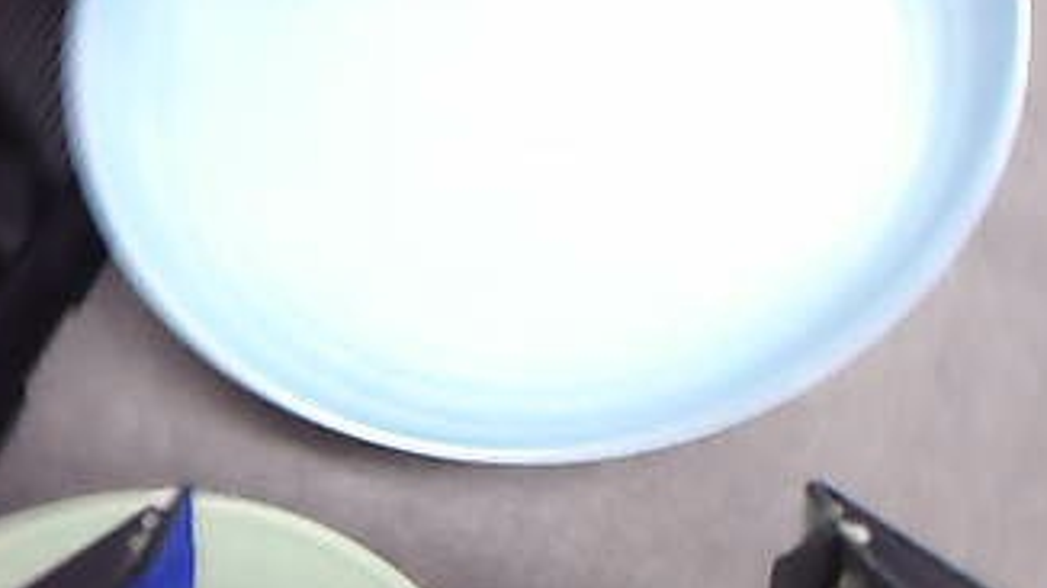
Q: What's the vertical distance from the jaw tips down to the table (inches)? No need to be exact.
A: approx. 8 inches
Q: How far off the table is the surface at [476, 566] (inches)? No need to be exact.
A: approx. 0 inches
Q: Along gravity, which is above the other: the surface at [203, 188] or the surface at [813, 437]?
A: the surface at [203, 188]
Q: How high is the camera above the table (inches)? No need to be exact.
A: approx. 13 inches
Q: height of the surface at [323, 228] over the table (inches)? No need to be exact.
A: approx. 1 inch
